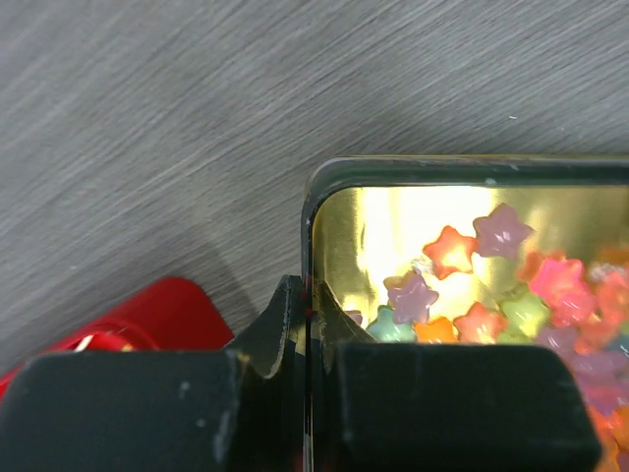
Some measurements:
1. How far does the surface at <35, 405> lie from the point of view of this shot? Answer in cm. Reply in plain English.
The surface at <35, 405> is at a depth of 3.1cm.
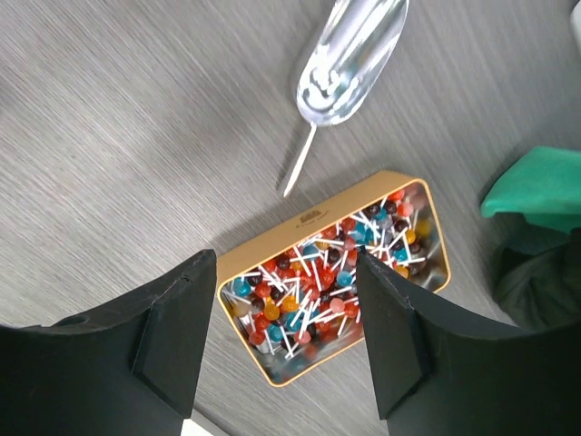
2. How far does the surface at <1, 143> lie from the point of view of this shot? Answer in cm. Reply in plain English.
The surface at <1, 143> is at a depth of 23.7cm.
